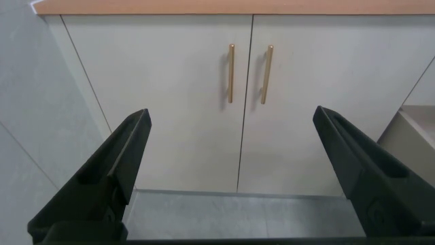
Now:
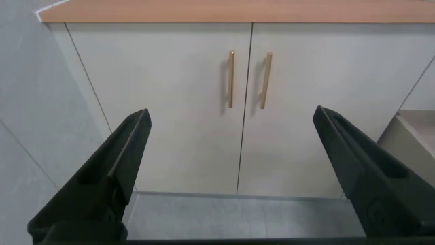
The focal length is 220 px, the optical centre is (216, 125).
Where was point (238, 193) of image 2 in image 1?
[238, 191]
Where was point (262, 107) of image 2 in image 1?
[262, 103]
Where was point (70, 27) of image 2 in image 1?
[66, 20]
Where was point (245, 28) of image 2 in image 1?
[245, 21]
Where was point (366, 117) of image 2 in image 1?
[369, 113]
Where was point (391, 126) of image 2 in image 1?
[393, 123]
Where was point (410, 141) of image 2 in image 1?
[414, 137]
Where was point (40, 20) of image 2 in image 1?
[35, 12]
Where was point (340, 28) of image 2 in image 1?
[342, 20]
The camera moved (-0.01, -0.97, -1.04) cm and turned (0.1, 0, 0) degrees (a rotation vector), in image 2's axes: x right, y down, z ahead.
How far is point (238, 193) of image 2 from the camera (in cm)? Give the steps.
In image 1: (238, 191)
Lens distortion: small
With the camera's turn undone = (238, 191) rotated by (-0.1, 0, 0) degrees = (238, 191)
Disparity in y = 191 - 193 = -2 px, too small to triangulate
Depth by eye ~ 87.5 cm
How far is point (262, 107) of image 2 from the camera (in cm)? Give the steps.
In image 1: (262, 103)
Lens distortion: small
With the camera's turn undone = (262, 103) rotated by (-0.1, 0, 0) degrees = (262, 103)
Disparity in y = 103 - 107 = -4 px, too small to triangulate
Depth by eye ~ 55.3 cm
